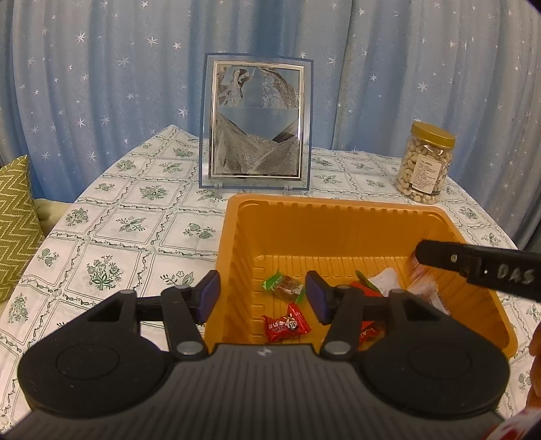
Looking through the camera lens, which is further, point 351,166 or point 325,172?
point 351,166

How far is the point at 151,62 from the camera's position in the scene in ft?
1.701

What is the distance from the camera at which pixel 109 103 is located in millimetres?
577

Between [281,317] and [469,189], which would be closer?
[281,317]

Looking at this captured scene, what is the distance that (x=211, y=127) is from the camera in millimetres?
363

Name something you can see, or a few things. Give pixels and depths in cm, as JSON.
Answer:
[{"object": "red wrapped sweet", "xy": [286, 327], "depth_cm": 19.7}, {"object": "deep orange plastic tray", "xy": [338, 217], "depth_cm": 26.8}, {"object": "gold lid", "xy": [432, 134], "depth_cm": 35.9}, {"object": "green-ended wrapped sweet", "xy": [282, 288], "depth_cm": 23.5}]

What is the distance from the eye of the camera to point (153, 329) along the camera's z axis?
0.198 m

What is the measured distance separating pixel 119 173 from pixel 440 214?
0.529 meters

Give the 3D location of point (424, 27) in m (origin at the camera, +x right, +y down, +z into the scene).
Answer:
(0.433, -0.502, 0.434)

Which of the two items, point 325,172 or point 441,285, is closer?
point 441,285

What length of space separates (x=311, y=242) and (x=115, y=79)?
26.26 inches

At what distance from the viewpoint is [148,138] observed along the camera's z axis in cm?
64.5

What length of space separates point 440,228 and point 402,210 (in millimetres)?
63

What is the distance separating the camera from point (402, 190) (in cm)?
44.3

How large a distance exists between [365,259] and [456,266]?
0.168m

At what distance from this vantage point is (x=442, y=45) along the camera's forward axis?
438 millimetres

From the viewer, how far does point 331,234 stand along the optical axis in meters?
0.277

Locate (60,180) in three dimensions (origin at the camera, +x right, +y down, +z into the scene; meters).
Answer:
(-0.784, -0.127, 0.733)
